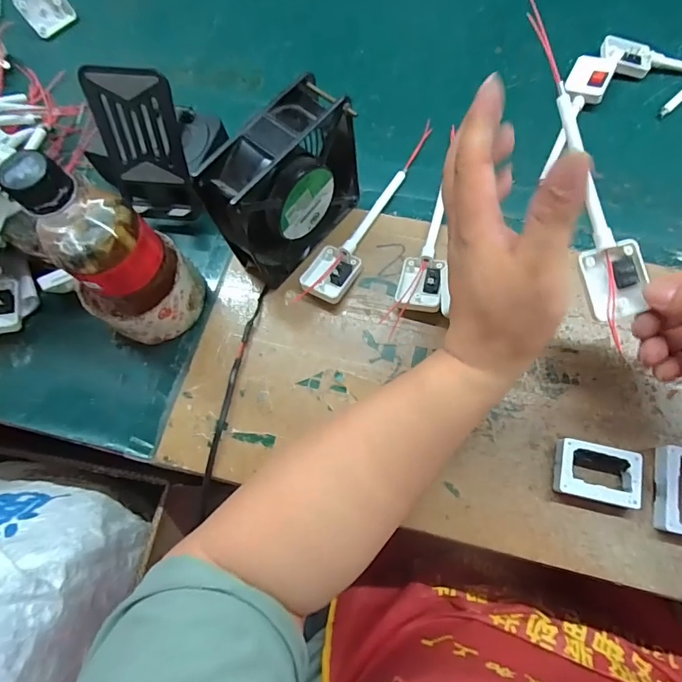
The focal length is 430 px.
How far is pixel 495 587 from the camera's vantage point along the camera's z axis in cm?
38.6

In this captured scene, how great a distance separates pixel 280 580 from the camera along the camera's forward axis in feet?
0.839

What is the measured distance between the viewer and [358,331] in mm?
370

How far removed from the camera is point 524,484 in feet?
1.041

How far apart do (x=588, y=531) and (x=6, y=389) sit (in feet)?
1.561

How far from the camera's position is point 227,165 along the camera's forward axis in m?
0.303

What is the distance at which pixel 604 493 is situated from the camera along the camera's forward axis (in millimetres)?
297

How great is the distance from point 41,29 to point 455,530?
66.4cm

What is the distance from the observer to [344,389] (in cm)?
35.5

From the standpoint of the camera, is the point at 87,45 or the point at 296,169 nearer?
the point at 296,169

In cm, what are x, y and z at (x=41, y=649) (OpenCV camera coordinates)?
(-18.6, 19.3, 28.1)

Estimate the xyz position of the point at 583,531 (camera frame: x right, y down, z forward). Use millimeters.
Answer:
(178, 140, 303)

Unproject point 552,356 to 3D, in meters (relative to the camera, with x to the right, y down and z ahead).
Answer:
(0.176, 0.013, 0.347)

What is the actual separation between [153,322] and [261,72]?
305mm

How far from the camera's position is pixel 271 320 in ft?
1.253

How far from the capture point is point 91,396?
37.6 centimetres

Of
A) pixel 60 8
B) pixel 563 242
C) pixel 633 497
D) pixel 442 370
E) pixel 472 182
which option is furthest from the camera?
pixel 60 8

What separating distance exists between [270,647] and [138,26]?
2.082 feet

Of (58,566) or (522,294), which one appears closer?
(522,294)

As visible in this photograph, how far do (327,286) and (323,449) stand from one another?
0.157 meters

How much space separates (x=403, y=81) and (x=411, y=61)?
0.030m

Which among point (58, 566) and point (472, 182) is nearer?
point (472, 182)

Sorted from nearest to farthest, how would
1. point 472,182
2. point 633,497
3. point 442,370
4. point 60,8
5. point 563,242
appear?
point 563,242, point 472,182, point 442,370, point 633,497, point 60,8
